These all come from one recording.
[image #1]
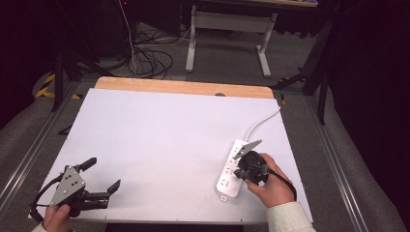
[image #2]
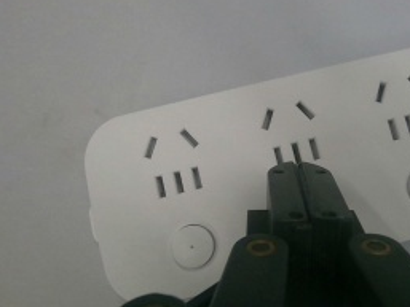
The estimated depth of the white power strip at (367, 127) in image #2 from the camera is 114 millimetres.
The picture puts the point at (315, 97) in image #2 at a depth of 119 millimetres.
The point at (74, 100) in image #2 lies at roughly 164 millimetres from the camera.
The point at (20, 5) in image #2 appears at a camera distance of 175 millimetres.
